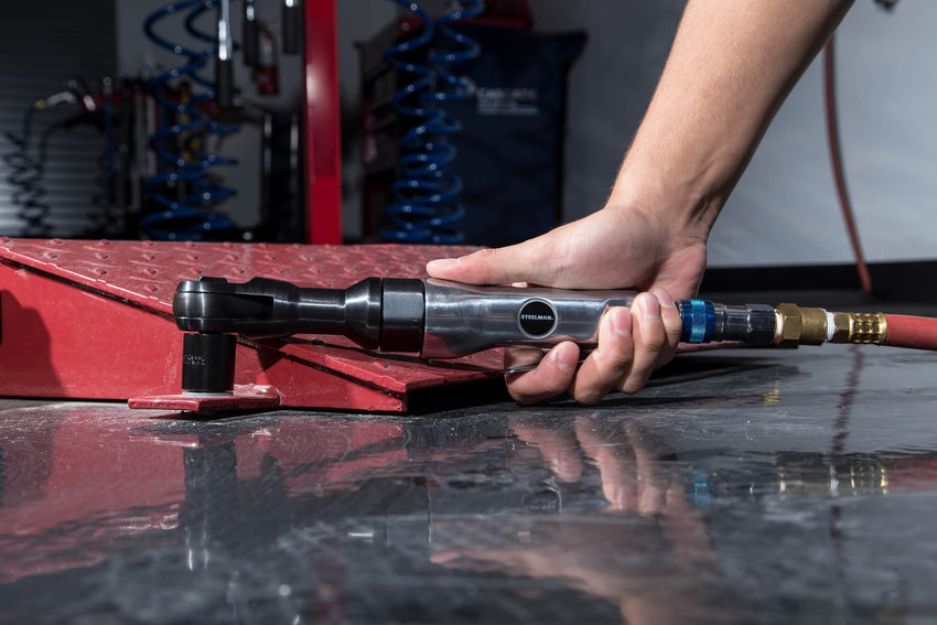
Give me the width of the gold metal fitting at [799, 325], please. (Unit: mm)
Something like 18 millimeters.
